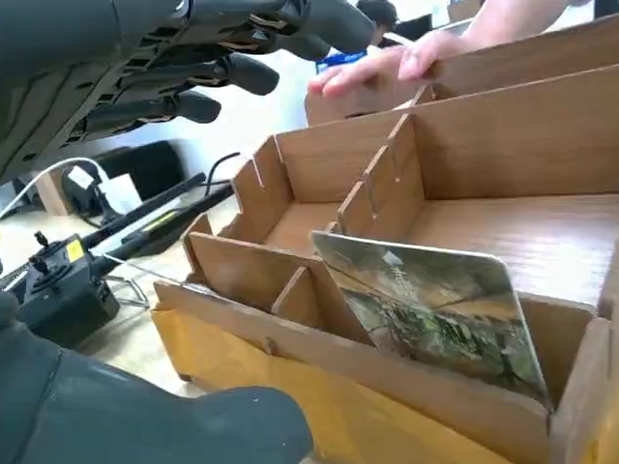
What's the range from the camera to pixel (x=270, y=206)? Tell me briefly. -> About 10.5 in from the camera.
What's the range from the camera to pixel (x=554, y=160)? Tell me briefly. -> About 7.2 in from the camera.
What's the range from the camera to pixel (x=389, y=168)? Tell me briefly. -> About 7.7 in from the camera.
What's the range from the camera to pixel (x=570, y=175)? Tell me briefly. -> About 7.1 in from the camera.
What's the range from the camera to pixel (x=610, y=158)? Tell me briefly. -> About 6.7 in from the camera.
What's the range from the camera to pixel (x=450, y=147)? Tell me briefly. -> About 8.0 in from the camera.
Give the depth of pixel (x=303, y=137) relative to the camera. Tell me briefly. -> Depth: 10.0 in.
